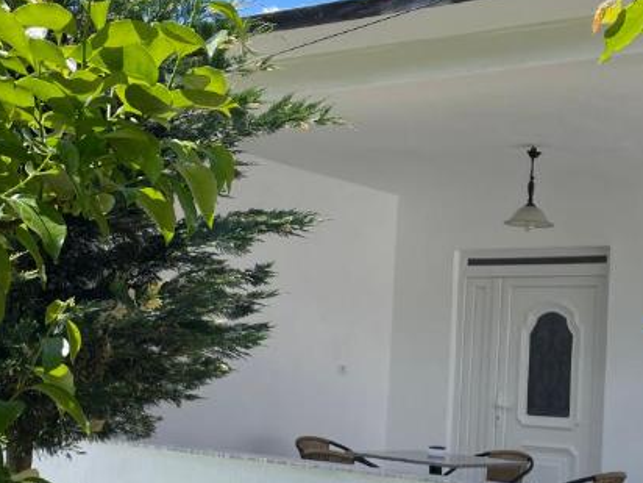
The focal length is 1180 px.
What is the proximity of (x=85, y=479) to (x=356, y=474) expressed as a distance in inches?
77.5

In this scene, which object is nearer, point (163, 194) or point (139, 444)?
point (163, 194)

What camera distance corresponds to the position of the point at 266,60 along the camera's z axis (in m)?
4.61

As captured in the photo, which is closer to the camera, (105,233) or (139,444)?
(105,233)

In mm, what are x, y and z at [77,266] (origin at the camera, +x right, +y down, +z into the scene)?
(-997, 104, 4807)

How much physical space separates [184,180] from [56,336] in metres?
0.22

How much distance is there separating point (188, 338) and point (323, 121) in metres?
1.06

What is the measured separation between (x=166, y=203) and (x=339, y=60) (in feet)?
19.0

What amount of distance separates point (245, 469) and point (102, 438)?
4.15 ft

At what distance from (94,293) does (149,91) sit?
12.3ft

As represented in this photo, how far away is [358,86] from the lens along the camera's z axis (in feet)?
22.7

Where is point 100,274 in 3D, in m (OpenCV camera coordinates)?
(-0.90, 0.14, 4.79)

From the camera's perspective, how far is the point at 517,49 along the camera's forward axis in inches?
247

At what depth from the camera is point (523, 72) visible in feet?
20.9

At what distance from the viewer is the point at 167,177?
4.17 feet

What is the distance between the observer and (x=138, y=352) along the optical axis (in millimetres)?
4800

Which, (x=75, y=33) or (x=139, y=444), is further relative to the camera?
(x=139, y=444)

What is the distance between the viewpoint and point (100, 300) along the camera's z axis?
466 cm

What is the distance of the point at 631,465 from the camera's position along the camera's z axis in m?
9.19

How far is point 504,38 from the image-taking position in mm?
6289

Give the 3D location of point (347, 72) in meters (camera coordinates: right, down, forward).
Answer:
(0.15, -0.97, 6.96)
